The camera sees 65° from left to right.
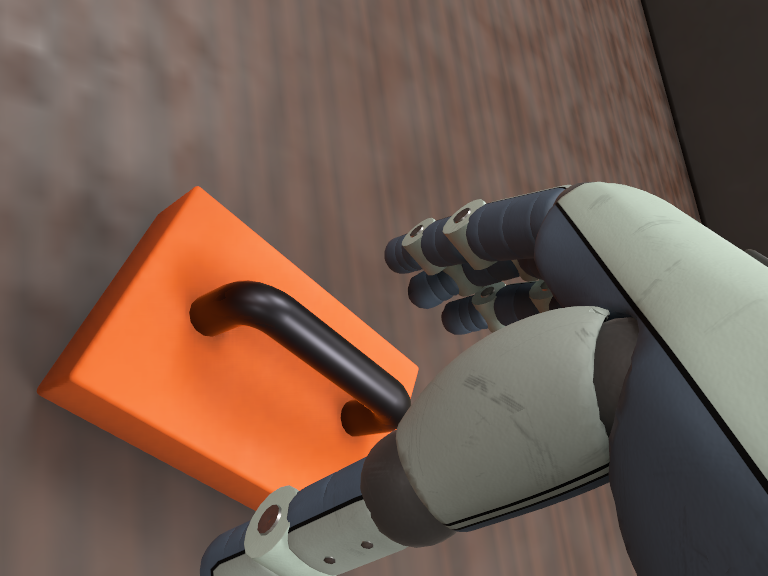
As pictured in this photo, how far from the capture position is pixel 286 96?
334 mm

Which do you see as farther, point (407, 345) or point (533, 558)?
point (533, 558)

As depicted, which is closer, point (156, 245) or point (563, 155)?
point (156, 245)

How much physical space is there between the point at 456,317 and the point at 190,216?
112 millimetres

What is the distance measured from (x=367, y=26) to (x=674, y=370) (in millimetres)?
392

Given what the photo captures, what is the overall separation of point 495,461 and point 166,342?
15.8 cm

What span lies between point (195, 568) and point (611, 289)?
8.28 inches

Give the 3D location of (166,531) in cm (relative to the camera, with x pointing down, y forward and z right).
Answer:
(9.3, 22.8, -8.3)

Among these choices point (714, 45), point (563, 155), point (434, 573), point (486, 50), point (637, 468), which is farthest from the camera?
point (714, 45)

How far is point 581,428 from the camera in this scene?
0.08 metres

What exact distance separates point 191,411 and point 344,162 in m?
0.19

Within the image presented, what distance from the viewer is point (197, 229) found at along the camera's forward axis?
231 millimetres

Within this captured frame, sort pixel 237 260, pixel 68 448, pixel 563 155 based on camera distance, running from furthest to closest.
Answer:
pixel 563 155, pixel 237 260, pixel 68 448

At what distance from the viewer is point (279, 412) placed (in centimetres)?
23.6

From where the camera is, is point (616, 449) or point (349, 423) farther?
point (349, 423)

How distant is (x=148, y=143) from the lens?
0.27 metres

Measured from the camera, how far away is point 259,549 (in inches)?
4.16

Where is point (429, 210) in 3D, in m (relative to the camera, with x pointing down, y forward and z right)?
(-0.052, 0.404, 0.031)

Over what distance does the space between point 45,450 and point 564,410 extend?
0.640ft

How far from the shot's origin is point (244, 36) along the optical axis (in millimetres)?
323

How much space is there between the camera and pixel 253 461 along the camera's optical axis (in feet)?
0.73

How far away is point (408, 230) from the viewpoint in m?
0.38

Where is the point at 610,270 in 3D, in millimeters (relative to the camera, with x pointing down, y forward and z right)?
(-3, 89, 34)
